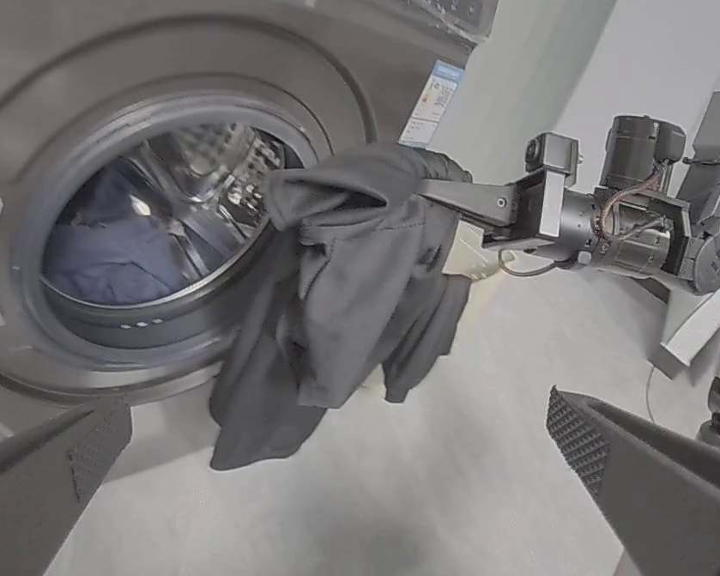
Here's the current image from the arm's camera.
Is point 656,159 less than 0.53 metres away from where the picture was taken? yes
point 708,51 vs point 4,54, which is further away Given point 708,51 and point 4,54, the farther one from the lens is point 708,51.
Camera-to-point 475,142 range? In camera coordinates, point 475,142 has a depth of 1.90 metres.
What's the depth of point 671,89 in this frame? Point 671,89 lies at roughly 1.98 metres from the camera.
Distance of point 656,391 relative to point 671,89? A string stretched from point 671,89 to point 656,391 would measure 1.59 metres.
